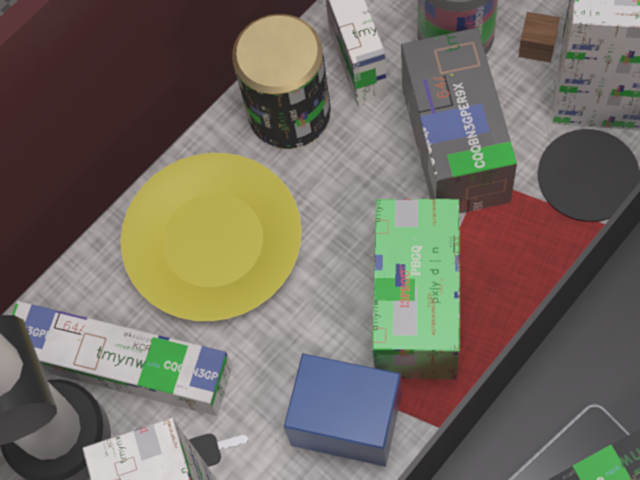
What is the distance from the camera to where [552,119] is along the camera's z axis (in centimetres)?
111.8

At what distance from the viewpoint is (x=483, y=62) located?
105.8 centimetres

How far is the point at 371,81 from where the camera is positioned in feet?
3.637

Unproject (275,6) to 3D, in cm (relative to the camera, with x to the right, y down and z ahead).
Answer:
(-4.6, -24.3, 133.4)

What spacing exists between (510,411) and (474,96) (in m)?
0.256

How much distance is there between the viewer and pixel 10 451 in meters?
1.008

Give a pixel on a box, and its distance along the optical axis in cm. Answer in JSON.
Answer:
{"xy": [416, 288], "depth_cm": 98.7}

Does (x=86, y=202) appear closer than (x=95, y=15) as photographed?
No

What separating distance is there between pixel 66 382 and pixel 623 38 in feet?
1.684

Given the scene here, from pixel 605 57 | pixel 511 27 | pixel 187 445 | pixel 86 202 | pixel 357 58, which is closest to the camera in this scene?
pixel 187 445

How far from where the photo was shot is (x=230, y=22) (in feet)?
4.198

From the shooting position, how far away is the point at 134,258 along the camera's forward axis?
3.564ft

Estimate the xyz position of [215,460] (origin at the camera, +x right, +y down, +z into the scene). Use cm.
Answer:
(-8.4, 17.6, 102.6)

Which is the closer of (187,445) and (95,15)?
(187,445)

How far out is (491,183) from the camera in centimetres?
104.8

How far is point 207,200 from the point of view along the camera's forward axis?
1112 millimetres

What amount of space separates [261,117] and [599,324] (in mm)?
328

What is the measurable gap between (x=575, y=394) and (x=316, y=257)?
24.3cm
